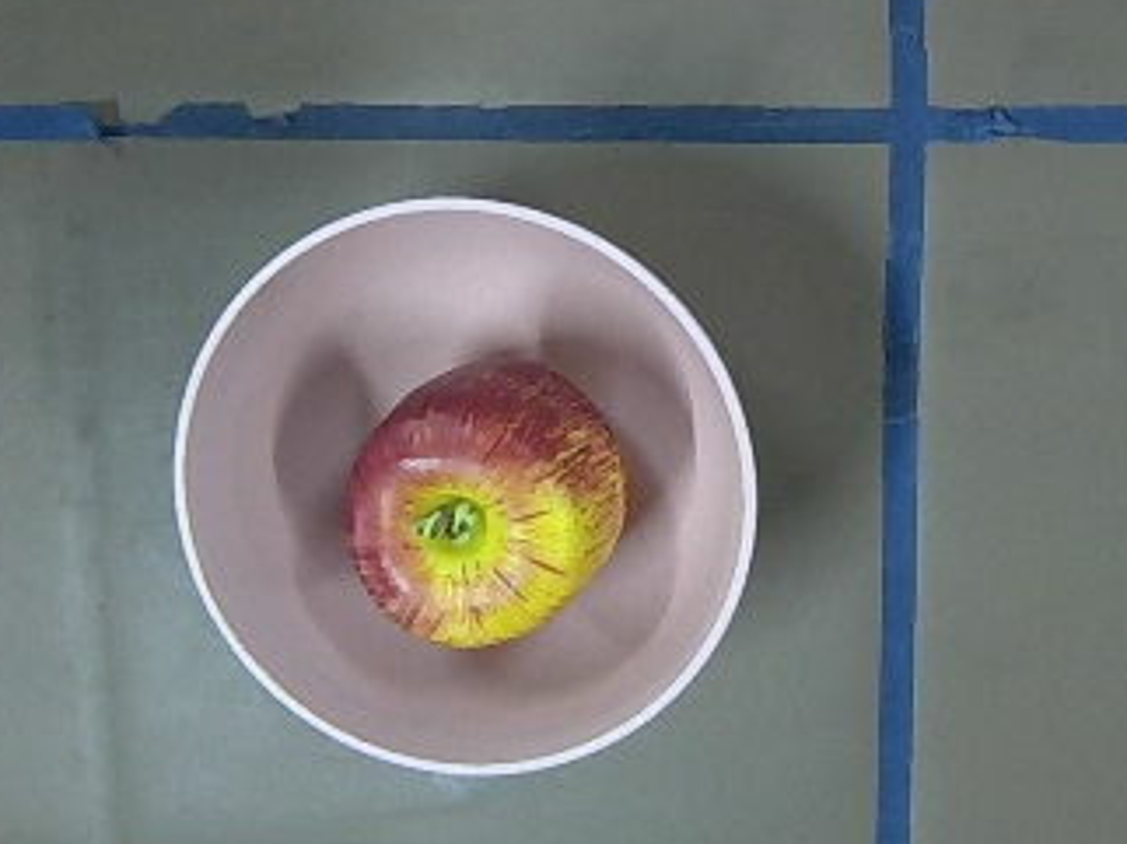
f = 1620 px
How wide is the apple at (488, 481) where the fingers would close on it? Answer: 7.4 centimeters
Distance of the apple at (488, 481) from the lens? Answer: 40.3 centimeters
